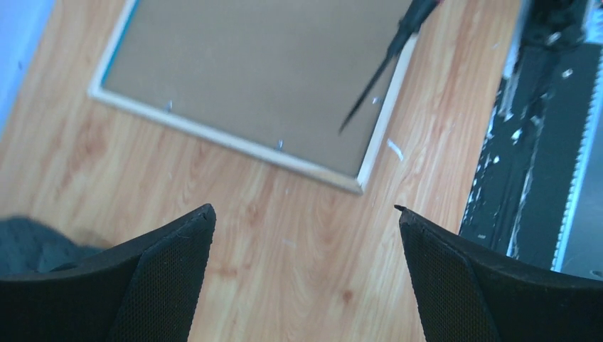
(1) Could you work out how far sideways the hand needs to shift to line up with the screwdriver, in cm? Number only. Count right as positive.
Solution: +6.8
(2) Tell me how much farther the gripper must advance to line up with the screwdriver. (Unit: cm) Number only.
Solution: 12.5
